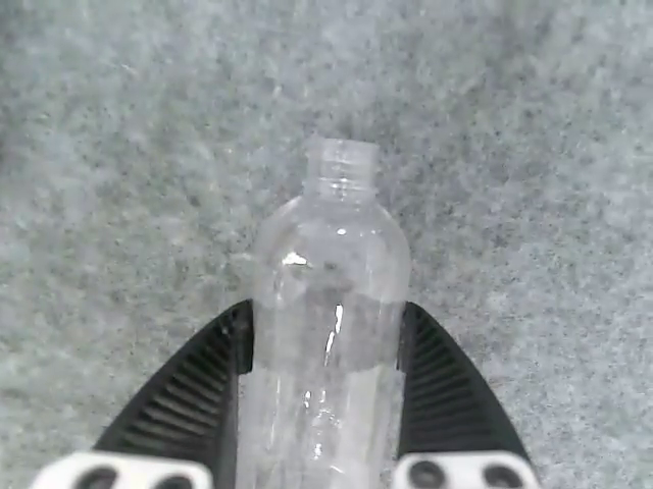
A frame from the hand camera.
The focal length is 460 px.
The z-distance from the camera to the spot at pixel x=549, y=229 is 15 centimetres.
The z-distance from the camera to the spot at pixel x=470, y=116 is 14 centimetres.
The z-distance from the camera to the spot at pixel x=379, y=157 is 14 centimetres.
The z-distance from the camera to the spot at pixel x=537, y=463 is 17 centimetres.
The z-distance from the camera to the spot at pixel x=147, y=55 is 13 centimetres.
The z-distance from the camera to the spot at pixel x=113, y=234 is 14 centimetres.
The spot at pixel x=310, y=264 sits 13 centimetres from the camera.
